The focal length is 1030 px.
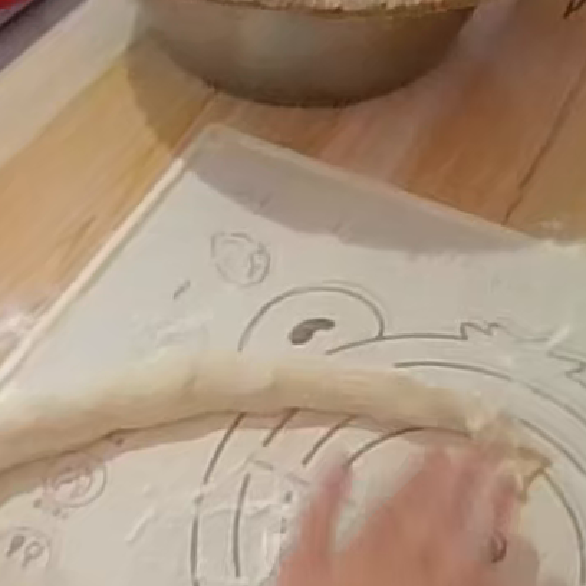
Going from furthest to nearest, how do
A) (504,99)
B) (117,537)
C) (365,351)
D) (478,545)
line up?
(504,99) → (365,351) → (117,537) → (478,545)

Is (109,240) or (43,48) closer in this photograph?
(109,240)

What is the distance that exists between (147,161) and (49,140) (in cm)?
6.5

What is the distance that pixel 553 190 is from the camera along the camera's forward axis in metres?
0.642

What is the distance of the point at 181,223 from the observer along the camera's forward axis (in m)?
0.606

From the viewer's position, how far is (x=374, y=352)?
0.545 metres

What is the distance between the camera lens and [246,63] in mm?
665

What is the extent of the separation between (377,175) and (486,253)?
0.284 feet

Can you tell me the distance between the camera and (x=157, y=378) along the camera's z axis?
50.4 cm

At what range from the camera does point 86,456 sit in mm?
506

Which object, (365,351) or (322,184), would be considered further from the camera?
(322,184)

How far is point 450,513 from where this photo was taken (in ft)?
1.432

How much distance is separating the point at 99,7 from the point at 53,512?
0.405 metres

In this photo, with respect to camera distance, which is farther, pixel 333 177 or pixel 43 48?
pixel 43 48

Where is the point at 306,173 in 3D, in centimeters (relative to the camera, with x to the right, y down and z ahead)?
(0.9, -7.4, 63.5)

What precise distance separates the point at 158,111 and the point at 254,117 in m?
0.063

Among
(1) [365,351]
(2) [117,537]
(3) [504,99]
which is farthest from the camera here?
(3) [504,99]

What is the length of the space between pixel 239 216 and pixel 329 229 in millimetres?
54

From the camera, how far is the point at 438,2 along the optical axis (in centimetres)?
55.3

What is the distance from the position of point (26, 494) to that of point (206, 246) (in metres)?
0.176

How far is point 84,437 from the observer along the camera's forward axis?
503mm

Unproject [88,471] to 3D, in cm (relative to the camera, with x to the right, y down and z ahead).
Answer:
(-9.7, 8.4, 50.0)

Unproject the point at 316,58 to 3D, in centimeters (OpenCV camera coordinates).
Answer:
(1.5, -15.3, 66.4)
